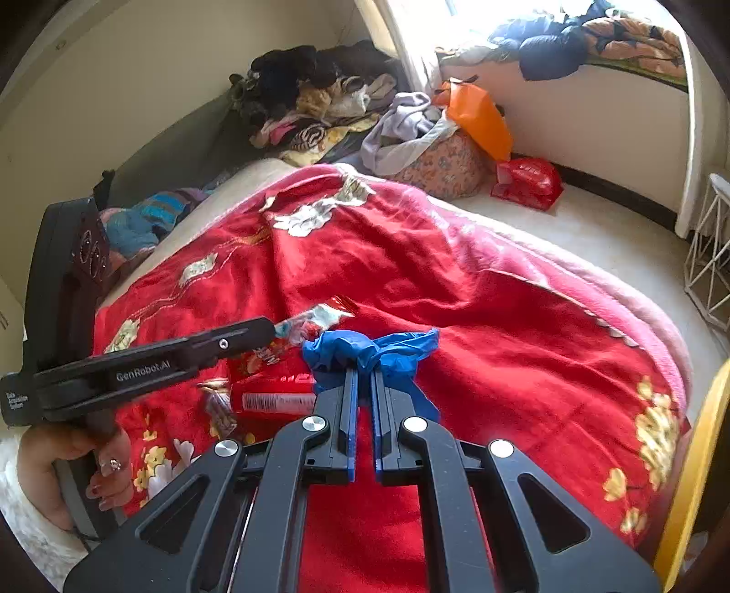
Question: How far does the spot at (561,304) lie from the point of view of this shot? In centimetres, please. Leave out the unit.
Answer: 16.1

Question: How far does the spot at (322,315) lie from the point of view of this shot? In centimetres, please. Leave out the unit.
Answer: 19.2

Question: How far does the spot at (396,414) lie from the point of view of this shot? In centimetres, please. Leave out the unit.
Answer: 8.6

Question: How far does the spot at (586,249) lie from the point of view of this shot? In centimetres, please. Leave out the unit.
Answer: 78.6

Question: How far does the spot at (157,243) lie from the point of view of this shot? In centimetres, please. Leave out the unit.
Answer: 108.4

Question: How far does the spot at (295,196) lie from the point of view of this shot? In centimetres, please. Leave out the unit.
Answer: 48.7

